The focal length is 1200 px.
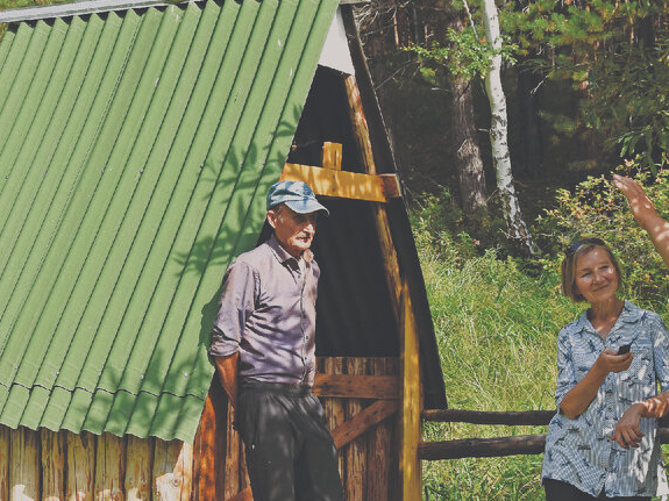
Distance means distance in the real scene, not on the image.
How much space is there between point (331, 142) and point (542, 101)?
15.2 meters

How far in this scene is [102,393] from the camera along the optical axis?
6058 millimetres

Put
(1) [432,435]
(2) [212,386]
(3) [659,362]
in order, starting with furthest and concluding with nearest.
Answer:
(1) [432,435], (2) [212,386], (3) [659,362]

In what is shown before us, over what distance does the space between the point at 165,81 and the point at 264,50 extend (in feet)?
2.24

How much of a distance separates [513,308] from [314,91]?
6.31 metres

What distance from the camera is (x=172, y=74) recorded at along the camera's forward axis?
7051 millimetres

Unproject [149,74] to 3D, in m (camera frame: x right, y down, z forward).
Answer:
(-1.09, -1.03, 7.17)

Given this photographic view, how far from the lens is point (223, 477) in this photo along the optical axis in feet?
23.4

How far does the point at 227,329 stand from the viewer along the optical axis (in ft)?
18.9

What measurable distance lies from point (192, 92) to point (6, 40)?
1.79 m

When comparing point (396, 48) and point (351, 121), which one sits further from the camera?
point (396, 48)

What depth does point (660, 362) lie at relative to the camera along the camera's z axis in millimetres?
5305

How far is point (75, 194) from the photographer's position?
6.95m

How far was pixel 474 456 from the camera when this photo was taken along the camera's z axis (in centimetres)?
730

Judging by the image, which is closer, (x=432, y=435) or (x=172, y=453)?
(x=172, y=453)

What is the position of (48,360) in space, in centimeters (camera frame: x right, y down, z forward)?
(-151, 59, 633)

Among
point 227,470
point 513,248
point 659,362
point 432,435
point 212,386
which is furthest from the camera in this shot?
point 513,248

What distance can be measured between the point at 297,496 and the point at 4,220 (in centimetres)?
248

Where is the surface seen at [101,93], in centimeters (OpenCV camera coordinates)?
(-140, -94, 729)

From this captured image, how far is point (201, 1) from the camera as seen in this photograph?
287 inches

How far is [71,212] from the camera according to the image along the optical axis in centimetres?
688

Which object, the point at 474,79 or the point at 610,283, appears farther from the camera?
the point at 474,79

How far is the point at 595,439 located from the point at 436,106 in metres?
17.1
